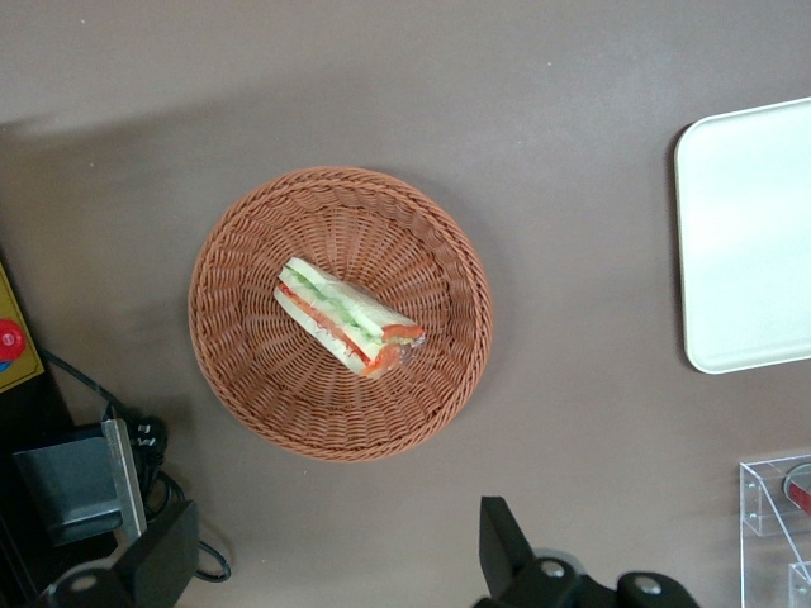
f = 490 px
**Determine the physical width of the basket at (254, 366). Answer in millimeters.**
Around 290 mm

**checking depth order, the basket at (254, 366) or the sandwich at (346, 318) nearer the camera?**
The sandwich

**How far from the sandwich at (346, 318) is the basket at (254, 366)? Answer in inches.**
Around 6.3 in

